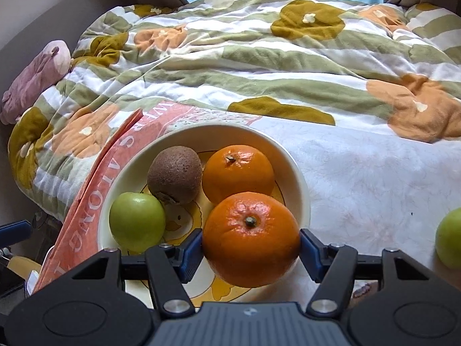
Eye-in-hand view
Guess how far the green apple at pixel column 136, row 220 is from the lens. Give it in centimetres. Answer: about 19.6 centimetres
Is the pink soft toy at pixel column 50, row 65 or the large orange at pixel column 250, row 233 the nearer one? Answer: the large orange
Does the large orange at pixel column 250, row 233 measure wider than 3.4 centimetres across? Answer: yes
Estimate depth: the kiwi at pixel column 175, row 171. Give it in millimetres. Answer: about 221 millimetres
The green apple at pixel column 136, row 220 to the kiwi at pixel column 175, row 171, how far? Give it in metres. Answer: about 0.056 metres
